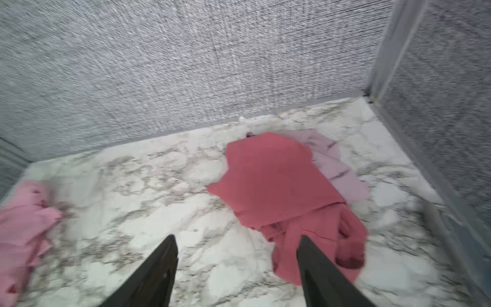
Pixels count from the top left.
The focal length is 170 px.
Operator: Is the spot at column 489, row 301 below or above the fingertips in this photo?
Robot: below
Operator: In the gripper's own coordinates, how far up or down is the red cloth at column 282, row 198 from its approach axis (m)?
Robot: 0.098 m down
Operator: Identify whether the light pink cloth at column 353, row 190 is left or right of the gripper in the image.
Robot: right
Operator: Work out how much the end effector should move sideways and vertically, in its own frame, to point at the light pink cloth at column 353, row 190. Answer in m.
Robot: 0.224 m to the right, then 0.128 m down
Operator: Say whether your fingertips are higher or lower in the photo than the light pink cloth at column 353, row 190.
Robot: lower
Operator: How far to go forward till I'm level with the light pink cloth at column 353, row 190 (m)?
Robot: roughly 0.195 m
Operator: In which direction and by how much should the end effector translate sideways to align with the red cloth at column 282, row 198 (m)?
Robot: 0.070 m to the right
